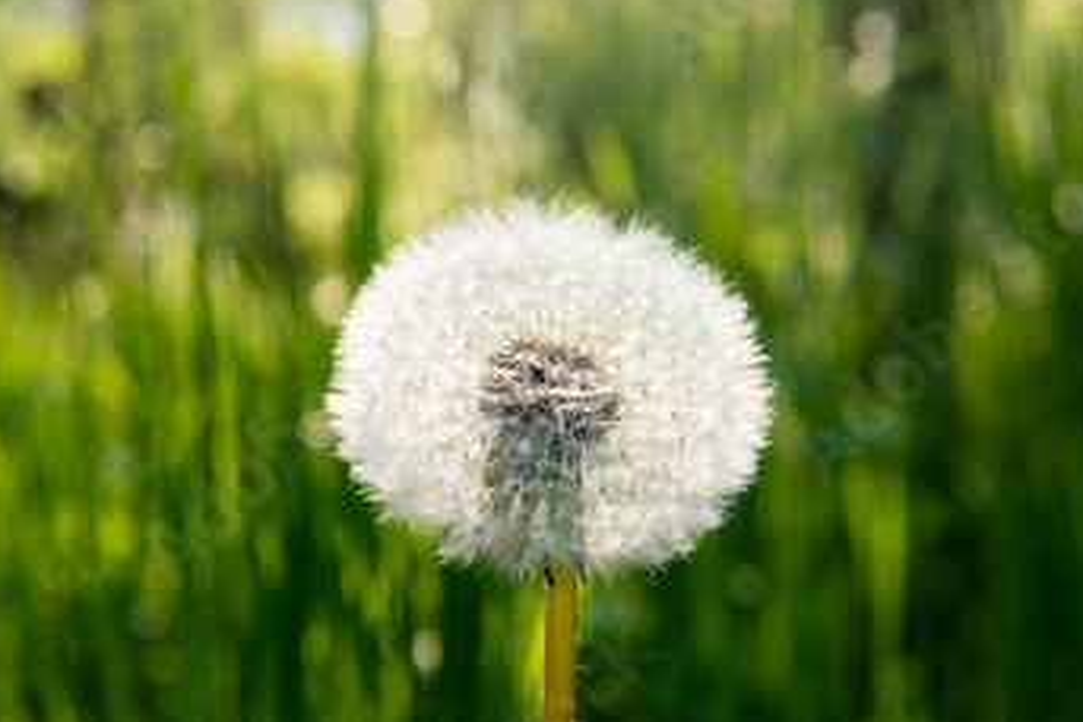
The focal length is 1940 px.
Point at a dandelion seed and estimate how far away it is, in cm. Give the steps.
Location: (549, 391)
Opposite edges: (337, 356), (767, 425)
Size in pixels = √((767 - 337)² + (425 - 356)²) = 436 px
Actual size ≈ 4.7 cm
Distance from the camera = focal length · actual size / size in pixels = 1940 · 4.7 / 436 = 20.9 cm
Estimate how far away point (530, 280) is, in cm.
21.4
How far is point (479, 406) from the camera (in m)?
0.21
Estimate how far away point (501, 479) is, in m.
0.20
